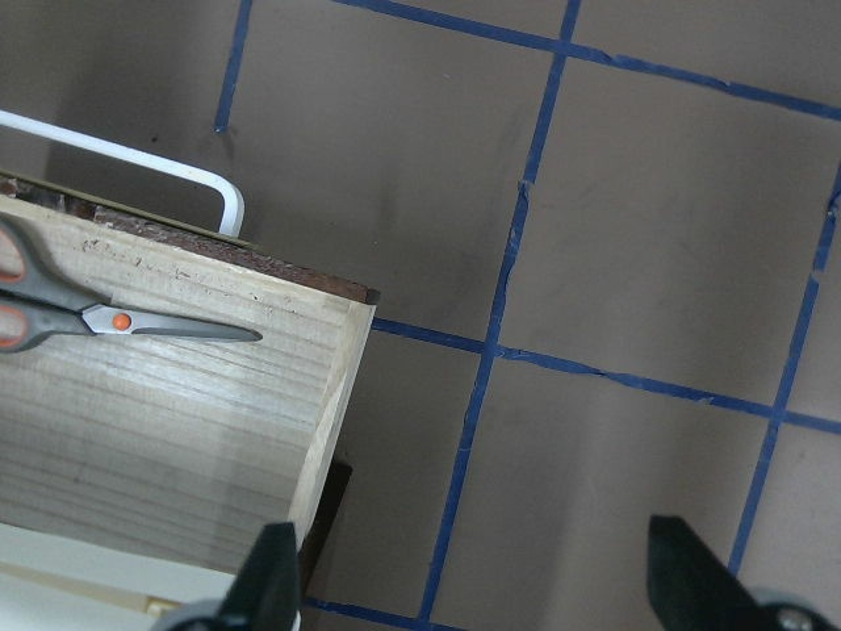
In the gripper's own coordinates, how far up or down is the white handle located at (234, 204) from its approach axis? Up by 9.9 cm.
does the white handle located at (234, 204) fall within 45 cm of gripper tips Yes.
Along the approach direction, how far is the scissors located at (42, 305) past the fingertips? 20.8 cm.
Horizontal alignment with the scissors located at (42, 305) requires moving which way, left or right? Left.
